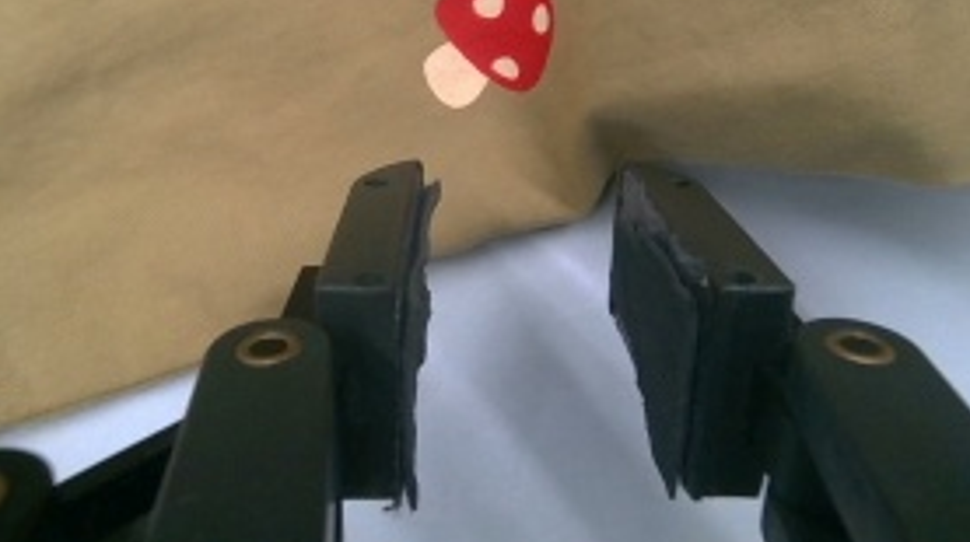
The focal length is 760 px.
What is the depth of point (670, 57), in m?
0.13
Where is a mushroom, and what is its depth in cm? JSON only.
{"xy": [492, 12], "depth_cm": 14.6}
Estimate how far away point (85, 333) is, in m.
0.14
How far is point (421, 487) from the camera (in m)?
0.12
